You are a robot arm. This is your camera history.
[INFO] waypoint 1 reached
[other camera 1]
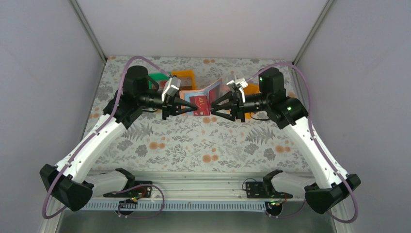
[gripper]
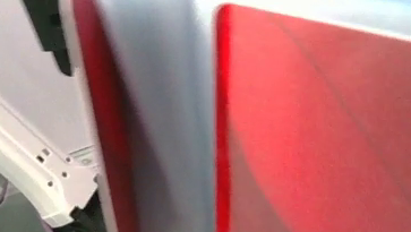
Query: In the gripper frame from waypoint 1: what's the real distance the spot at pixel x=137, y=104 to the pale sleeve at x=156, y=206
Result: roughly 27 mm
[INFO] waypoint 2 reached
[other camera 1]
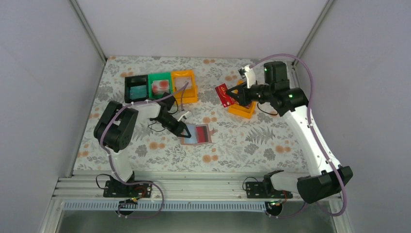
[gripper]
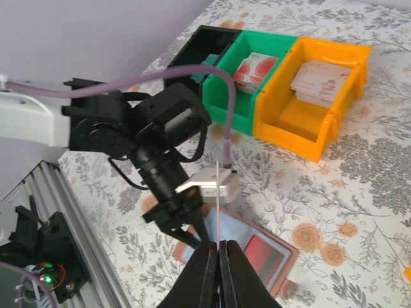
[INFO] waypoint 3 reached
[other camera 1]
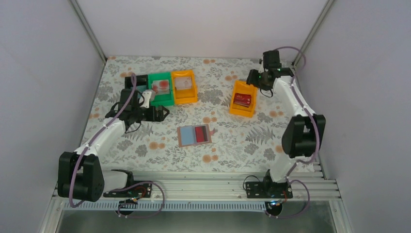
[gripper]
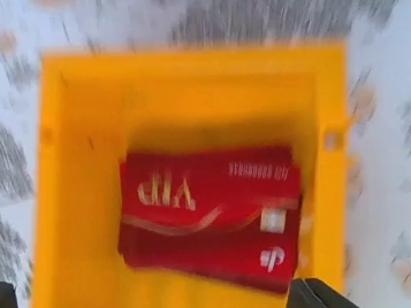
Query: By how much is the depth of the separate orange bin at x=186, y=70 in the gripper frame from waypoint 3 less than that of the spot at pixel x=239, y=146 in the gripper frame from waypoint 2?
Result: 317 mm
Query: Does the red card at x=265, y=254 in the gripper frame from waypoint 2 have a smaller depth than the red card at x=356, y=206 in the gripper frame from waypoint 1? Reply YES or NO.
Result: NO
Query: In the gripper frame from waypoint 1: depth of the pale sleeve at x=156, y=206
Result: roughly 102 mm
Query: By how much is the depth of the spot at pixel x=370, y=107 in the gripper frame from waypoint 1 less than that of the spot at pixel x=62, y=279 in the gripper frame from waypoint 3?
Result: 129 mm
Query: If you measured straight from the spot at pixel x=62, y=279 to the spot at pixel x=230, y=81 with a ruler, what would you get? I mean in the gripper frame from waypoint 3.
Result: roughly 107 mm
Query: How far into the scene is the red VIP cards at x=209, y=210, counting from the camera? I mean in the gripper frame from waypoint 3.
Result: roughly 241 mm
